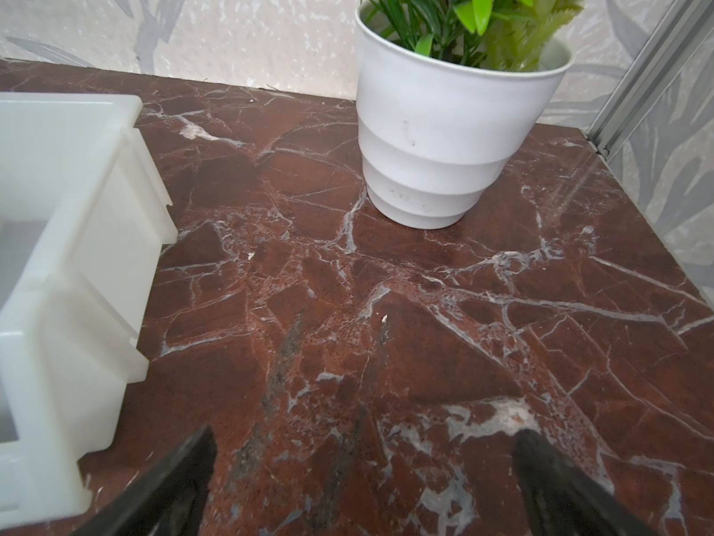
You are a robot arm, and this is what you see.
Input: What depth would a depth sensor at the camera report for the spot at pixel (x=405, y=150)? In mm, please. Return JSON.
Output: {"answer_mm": 185}
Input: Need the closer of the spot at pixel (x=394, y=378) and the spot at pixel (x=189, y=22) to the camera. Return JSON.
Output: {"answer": "spot at pixel (x=394, y=378)"}
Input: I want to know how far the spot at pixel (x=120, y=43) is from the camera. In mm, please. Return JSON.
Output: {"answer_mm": 376}
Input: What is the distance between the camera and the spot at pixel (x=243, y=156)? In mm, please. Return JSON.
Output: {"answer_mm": 281}
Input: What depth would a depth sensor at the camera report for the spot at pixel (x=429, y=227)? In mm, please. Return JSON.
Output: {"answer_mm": 241}
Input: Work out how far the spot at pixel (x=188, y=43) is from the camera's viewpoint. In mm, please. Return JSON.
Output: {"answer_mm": 372}
